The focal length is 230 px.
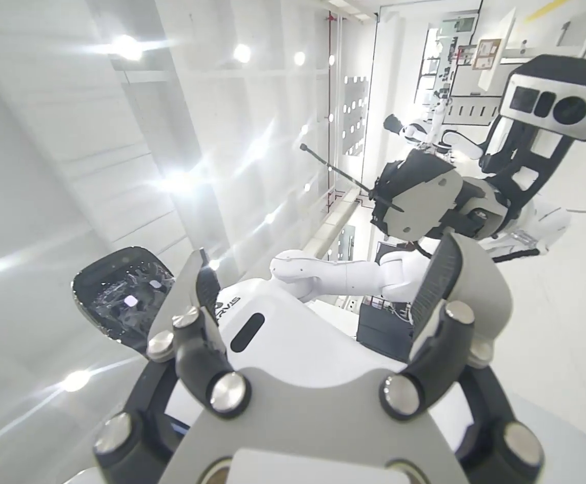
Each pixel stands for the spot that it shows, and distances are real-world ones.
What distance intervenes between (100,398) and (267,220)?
4384 millimetres

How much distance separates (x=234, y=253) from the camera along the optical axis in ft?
18.56

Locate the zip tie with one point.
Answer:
(349, 177)

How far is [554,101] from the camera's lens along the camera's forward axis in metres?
0.13

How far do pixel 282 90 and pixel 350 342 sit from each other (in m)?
6.40

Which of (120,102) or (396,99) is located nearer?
(120,102)

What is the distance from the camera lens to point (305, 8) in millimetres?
5386

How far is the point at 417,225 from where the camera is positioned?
0.516 feet

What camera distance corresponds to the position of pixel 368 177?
7629 millimetres

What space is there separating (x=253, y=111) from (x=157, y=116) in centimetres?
192.1

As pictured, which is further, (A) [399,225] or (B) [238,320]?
(B) [238,320]

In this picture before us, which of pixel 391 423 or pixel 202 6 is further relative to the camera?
pixel 202 6

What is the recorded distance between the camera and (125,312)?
0.49 m

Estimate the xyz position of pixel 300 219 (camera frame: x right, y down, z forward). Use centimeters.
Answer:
(29.4, -74.0, 733.2)

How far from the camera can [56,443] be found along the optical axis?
3.84 meters

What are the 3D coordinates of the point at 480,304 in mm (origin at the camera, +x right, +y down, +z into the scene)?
(62, 21, 69)

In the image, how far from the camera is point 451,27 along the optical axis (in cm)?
495.4

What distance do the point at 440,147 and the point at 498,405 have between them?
3177 mm
